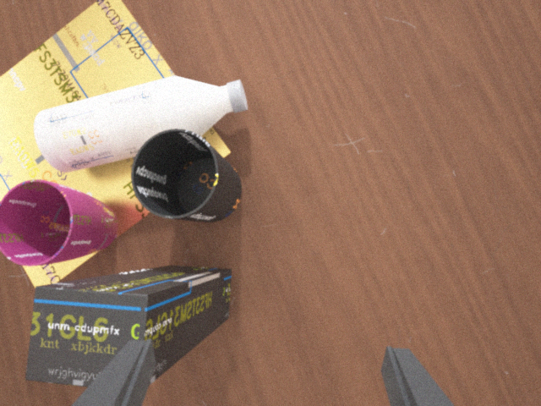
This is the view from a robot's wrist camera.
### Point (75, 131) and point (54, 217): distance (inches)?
4.0 inches

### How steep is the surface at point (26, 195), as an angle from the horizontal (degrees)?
87°

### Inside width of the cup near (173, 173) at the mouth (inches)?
2.8 inches

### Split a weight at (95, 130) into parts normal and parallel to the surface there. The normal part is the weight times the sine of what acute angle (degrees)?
68°

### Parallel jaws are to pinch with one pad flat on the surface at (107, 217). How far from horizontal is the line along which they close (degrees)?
10°

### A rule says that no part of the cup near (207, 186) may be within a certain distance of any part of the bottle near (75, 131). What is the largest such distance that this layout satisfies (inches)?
0.4 inches

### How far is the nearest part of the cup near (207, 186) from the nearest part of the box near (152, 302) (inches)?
1.8 inches

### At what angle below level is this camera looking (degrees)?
80°

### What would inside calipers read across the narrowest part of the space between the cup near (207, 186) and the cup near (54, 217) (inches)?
2.5 inches

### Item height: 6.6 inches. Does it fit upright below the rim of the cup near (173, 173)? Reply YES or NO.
NO

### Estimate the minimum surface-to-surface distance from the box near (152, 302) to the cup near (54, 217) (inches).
2.4 inches

